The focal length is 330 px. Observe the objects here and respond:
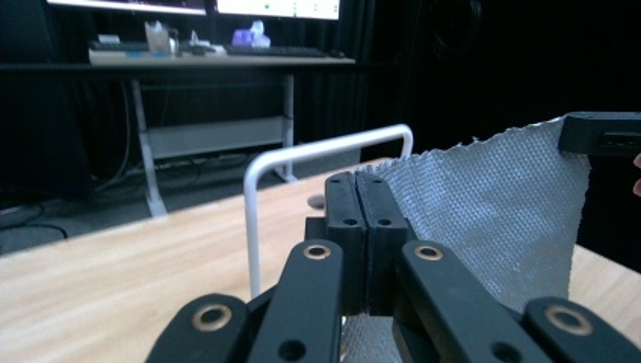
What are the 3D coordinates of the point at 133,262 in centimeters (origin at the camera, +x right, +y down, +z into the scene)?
(-21.7, 9.5, 38.1)

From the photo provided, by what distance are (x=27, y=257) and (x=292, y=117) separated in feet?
4.99

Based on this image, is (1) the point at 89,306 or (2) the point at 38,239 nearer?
(1) the point at 89,306

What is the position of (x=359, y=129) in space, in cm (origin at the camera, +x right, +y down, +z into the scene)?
(32.3, -41.9, 265.9)

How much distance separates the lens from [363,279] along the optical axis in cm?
8.3

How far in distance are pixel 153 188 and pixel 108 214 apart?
0.24 meters

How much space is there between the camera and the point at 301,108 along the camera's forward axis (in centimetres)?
230.0

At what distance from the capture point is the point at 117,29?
60.24 inches

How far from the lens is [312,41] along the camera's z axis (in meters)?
2.13

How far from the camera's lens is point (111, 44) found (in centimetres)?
122.1

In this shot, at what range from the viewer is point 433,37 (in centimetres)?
145.1

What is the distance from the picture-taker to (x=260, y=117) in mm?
2112

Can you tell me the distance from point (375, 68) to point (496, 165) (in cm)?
127.2

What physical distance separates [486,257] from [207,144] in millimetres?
1637

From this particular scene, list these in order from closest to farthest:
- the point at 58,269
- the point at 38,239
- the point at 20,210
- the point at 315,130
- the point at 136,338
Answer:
the point at 136,338, the point at 58,269, the point at 38,239, the point at 20,210, the point at 315,130

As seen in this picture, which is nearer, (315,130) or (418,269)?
(418,269)

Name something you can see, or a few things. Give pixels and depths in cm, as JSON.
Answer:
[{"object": "cloth", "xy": [490, 212], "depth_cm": 19.4}]

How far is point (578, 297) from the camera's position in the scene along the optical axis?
0.38 metres
